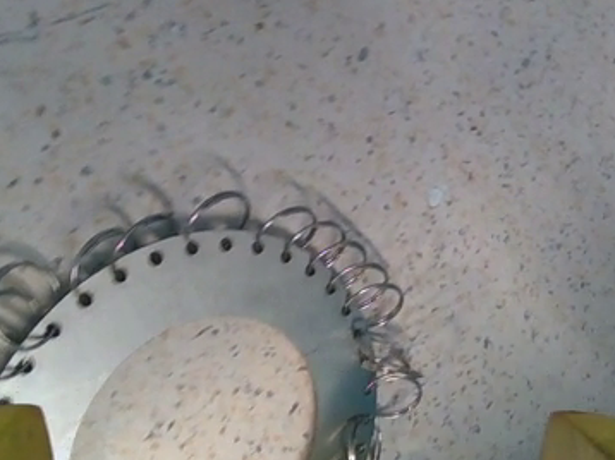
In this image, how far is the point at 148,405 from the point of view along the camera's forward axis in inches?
8.07

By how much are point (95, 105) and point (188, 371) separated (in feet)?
0.284

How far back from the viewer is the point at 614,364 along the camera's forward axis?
34.8cm

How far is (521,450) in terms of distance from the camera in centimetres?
31.5

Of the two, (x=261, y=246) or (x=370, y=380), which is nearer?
(x=261, y=246)

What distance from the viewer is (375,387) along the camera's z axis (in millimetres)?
256

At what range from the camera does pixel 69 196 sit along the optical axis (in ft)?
0.593

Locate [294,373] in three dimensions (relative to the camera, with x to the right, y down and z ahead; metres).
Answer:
(-0.005, 0.049, 0.234)

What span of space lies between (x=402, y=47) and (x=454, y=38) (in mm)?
26

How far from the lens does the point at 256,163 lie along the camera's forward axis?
21.2cm

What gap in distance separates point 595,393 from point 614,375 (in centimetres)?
1.7

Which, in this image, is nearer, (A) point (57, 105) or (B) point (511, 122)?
(A) point (57, 105)

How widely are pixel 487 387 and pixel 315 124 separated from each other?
0.479ft

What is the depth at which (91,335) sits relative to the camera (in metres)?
0.190

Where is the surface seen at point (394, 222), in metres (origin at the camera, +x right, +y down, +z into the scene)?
(0.032, -0.003, 0.248)

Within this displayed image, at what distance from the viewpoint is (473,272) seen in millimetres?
277

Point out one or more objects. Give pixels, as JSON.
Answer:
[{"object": "keyring", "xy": [236, 285]}]

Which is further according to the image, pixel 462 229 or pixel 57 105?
pixel 462 229
